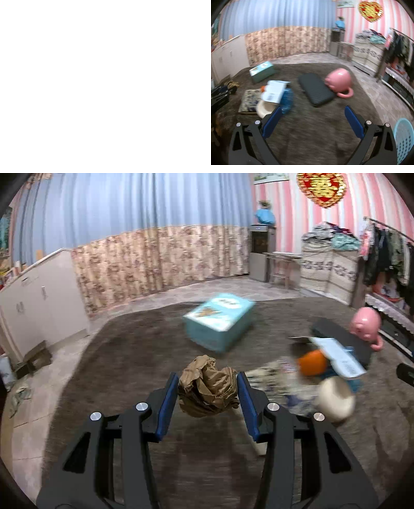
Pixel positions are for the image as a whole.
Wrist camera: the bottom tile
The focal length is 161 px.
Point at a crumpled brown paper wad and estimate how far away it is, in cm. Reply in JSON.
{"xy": [208, 386], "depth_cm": 10.4}
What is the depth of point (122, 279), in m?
1.804
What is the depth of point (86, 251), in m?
1.329
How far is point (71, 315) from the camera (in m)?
1.208
